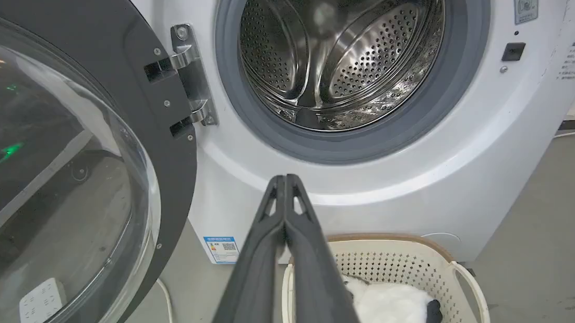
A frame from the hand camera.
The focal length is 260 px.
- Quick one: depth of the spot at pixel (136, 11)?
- About 10.9 inches.
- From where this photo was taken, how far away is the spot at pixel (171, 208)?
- About 14.4 inches.
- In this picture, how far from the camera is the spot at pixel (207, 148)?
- About 17.4 inches.
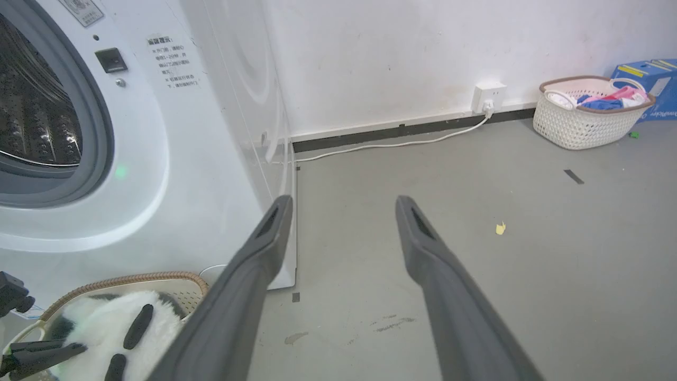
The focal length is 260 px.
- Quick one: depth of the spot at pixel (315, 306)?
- About 21.6 inches.
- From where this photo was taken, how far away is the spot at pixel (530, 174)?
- About 30.8 inches.
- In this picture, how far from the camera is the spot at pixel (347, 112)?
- About 32.8 inches.
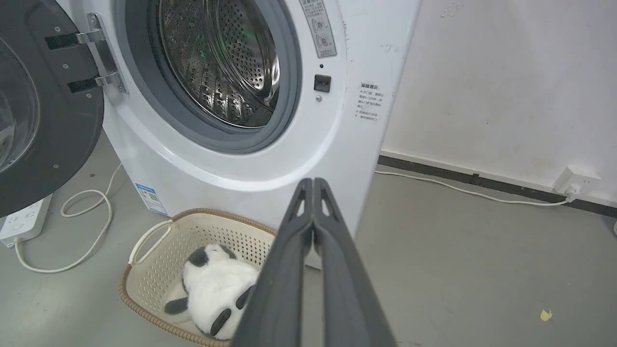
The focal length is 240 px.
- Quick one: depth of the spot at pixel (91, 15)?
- About 15.5 inches.
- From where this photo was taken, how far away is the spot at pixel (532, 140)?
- About 28.6 inches.
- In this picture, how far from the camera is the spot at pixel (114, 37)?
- About 16.1 inches.
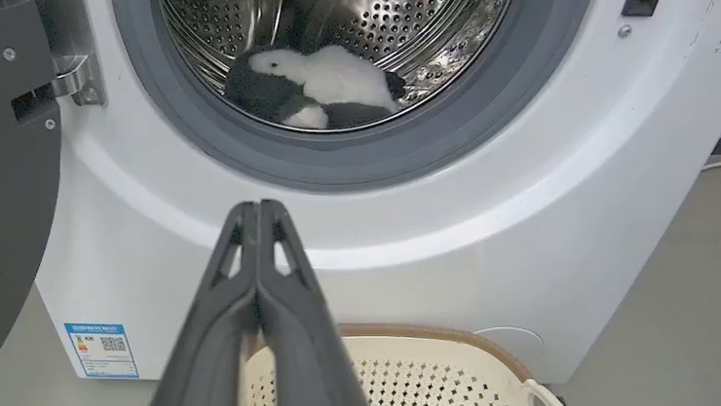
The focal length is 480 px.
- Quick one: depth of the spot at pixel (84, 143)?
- About 15.3 inches.
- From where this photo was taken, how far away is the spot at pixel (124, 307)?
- About 19.1 inches.
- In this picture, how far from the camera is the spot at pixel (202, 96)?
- About 16.3 inches.
